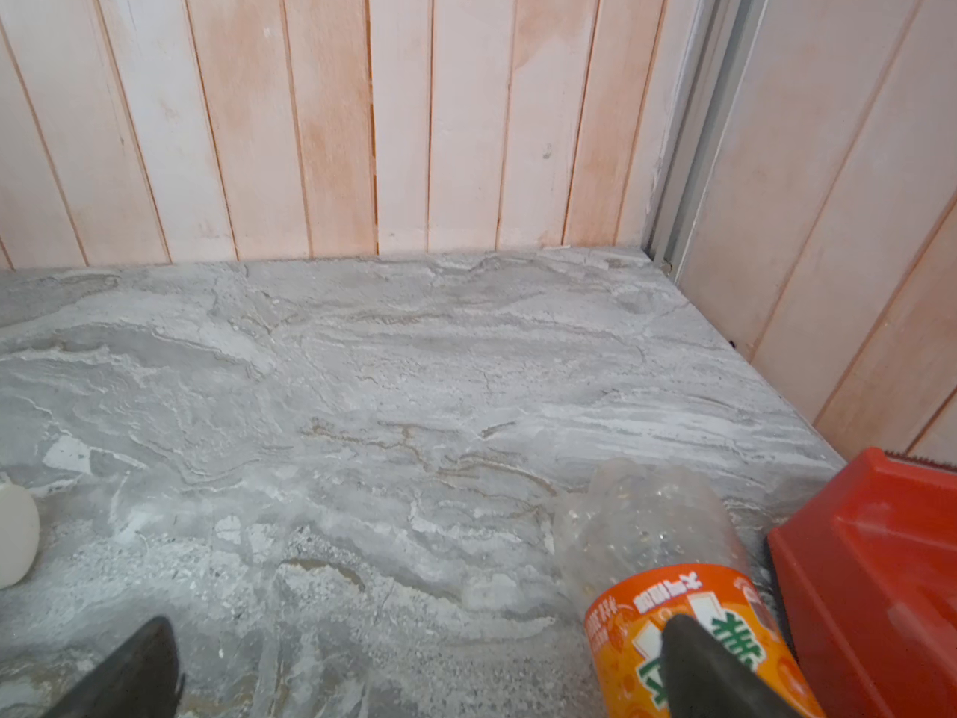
If the orange label at (x=713, y=594) should be pushed away from the red tape dispenser at (x=923, y=634), do the fingers go on its right or left side in the camera image? right
Of the two sideways gaps around the red tape dispenser at (x=923, y=634), is the gap to the left border the larger one? yes
If you swept your gaze across the photo from one side edge to the other, which edge, right or left, should you start from to reach the orange label at (x=713, y=594) as late as possible? left
